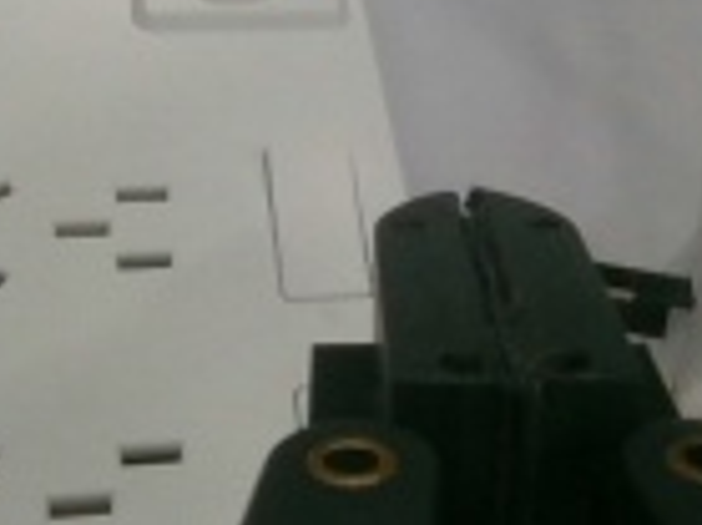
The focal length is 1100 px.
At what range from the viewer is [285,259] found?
16.5cm

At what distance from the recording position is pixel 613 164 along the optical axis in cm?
21.8

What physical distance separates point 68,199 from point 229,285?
1.14 inches

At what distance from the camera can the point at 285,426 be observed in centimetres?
14.9

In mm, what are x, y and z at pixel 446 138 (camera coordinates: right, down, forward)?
(19, -25, 217)

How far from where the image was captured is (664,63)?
0.780 feet

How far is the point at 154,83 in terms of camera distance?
183 millimetres

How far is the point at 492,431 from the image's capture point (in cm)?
8.0

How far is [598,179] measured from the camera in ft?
0.706

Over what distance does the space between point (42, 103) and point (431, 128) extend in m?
0.078

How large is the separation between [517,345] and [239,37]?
0.123 m

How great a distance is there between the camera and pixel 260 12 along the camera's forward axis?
193mm

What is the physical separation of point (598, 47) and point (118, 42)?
4.22 inches

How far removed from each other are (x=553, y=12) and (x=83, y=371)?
0.143 meters

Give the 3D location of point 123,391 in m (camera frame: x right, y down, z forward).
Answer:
(-0.031, 0.017, 0.149)

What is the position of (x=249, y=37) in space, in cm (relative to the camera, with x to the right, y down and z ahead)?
(-1.8, -4.0, 19.3)

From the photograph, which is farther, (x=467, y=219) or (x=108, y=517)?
(x=108, y=517)

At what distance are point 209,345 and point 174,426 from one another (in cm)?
1.3

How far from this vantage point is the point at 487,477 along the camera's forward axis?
80mm
